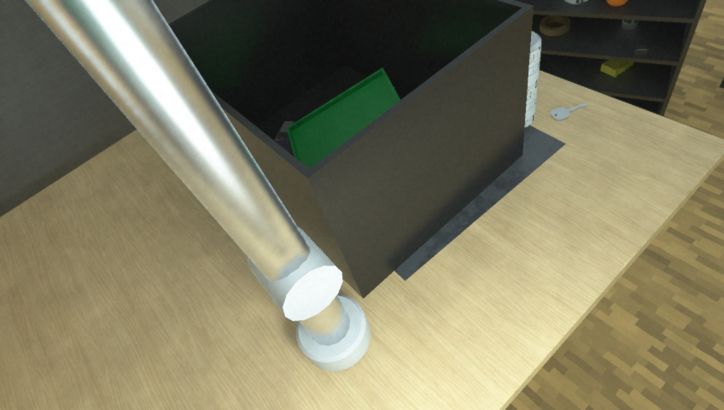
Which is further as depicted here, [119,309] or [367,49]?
[367,49]

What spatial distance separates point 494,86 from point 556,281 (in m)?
0.23

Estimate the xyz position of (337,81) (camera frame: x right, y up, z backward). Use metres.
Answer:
(-0.044, 0.225, -0.839)

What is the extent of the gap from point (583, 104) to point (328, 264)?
19.40 inches

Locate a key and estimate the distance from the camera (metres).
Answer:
[564,112], 0.671 metres

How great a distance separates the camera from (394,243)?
538 mm

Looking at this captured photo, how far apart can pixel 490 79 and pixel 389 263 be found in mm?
238

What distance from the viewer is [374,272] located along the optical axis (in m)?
0.54

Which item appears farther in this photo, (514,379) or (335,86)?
(335,86)

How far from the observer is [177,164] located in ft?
0.89

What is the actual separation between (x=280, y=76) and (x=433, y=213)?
0.40 metres

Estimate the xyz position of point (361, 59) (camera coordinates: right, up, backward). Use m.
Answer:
(-0.001, 0.254, -0.803)

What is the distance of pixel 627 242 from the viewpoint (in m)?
0.53

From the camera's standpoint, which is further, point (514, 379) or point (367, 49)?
point (367, 49)

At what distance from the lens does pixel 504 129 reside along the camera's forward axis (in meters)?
0.57

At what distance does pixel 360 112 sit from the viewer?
0.68 meters

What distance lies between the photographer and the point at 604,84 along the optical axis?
1.73m

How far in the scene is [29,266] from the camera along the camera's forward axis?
0.72m
